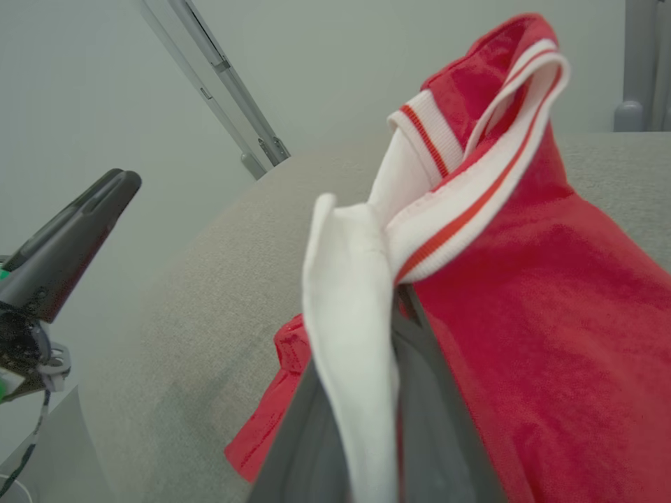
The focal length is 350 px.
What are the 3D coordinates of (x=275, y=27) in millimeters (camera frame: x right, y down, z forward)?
(-144, -543, 836)

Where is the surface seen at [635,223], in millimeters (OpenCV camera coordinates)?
(201, -18, 212)

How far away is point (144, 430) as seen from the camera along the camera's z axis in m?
0.290

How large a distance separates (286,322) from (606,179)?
0.922ft

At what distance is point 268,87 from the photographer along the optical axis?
101.4 centimetres

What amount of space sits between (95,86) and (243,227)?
2.308 ft

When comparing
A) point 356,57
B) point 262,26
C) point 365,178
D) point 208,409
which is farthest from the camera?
point 262,26

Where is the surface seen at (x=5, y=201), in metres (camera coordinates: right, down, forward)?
(-0.711, -0.108, 0.769)

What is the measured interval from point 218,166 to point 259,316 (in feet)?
3.092

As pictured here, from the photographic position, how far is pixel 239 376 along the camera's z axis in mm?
274

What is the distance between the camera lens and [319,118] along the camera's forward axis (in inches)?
38.37

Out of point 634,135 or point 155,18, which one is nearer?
point 634,135

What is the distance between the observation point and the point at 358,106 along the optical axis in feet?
2.791

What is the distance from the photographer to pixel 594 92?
0.500m

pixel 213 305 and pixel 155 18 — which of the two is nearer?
pixel 213 305

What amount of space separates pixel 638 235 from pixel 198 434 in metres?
0.335

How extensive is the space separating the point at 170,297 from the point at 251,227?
4.77 inches

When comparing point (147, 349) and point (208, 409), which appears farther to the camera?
point (147, 349)

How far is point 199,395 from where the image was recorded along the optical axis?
0.284 metres

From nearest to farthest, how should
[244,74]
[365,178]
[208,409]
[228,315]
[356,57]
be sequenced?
1. [208,409]
2. [228,315]
3. [365,178]
4. [356,57]
5. [244,74]

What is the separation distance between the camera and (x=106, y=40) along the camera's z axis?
82.4 cm

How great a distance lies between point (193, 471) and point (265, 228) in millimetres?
252

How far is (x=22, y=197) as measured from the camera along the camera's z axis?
30.94 inches
